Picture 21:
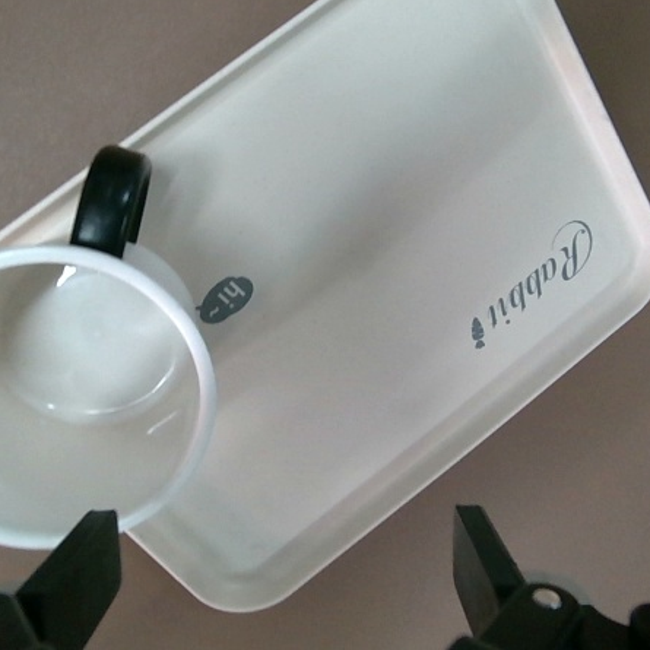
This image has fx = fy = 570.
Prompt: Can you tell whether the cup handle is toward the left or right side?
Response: left

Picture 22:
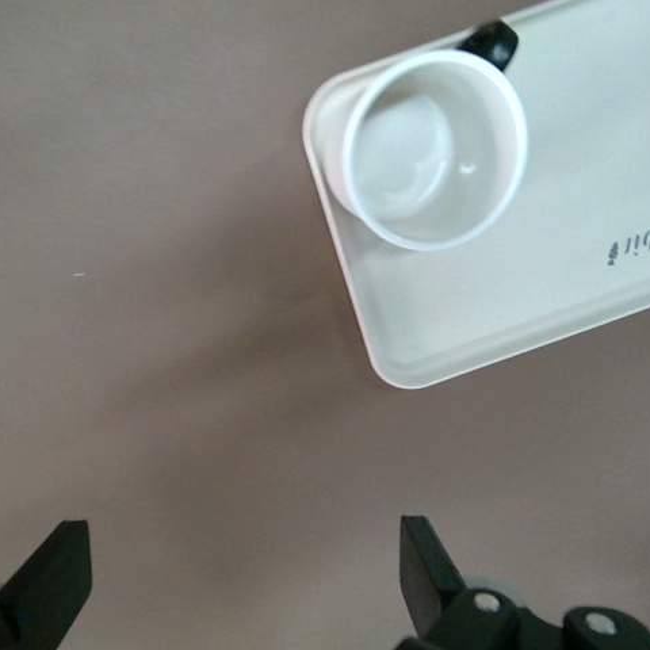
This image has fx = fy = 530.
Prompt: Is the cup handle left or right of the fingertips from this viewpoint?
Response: right

